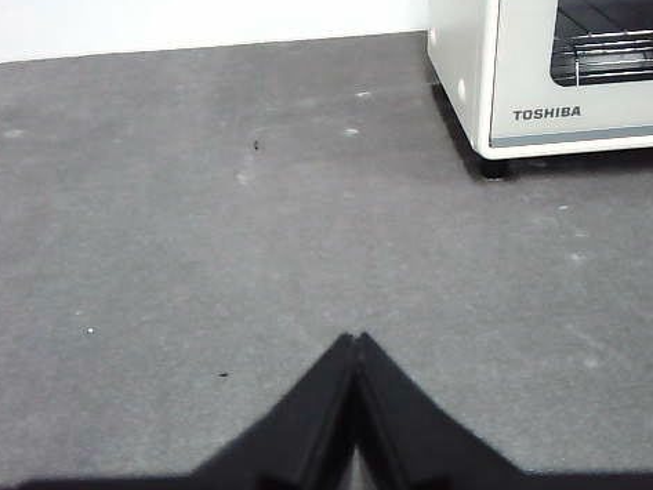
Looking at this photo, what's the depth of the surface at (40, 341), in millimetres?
It's about 319mm away.
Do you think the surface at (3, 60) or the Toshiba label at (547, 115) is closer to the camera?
The Toshiba label at (547, 115) is nearer.
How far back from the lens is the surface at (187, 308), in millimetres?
Roughly 330mm from the viewpoint.
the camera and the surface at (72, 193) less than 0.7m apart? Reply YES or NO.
YES
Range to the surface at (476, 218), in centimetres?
37.8cm from the camera.
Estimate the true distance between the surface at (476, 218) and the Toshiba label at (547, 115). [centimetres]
Approximately 7.6cm.
